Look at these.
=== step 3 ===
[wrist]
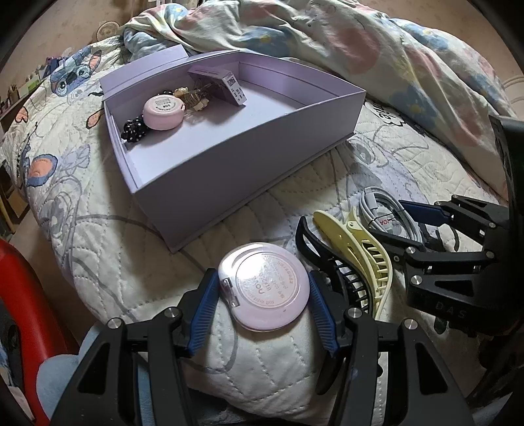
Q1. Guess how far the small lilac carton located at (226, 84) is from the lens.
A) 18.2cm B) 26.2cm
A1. A) 18.2cm

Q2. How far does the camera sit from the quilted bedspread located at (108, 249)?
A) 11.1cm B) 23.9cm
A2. A) 11.1cm

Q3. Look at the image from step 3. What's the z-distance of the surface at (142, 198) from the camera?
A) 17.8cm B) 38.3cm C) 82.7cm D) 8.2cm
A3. D) 8.2cm

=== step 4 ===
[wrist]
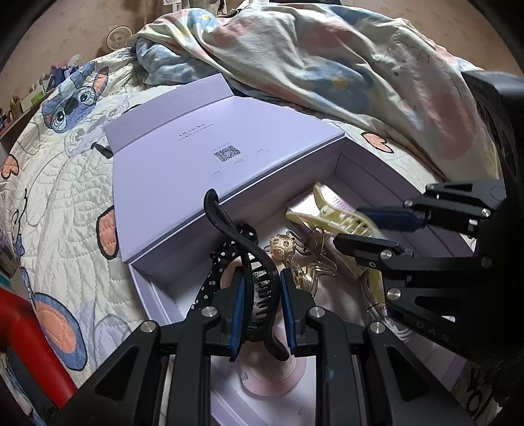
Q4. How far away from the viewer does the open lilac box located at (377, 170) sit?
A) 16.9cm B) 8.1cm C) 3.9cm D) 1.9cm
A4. A) 16.9cm

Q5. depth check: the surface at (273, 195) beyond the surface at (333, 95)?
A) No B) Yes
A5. A) No

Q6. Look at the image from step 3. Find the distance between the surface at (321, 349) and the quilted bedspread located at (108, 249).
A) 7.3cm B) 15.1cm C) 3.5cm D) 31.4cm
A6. B) 15.1cm

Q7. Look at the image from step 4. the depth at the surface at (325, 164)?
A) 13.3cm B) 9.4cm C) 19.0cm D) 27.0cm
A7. C) 19.0cm

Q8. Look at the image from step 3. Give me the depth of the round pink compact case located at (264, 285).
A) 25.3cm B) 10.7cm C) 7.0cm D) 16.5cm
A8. B) 10.7cm

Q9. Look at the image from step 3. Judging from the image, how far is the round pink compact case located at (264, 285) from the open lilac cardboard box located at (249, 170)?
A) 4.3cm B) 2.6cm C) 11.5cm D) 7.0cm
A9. D) 7.0cm

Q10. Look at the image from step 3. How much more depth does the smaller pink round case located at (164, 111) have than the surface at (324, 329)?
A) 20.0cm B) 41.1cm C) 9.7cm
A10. C) 9.7cm

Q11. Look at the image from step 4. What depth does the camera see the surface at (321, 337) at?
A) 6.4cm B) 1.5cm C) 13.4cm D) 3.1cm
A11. A) 6.4cm

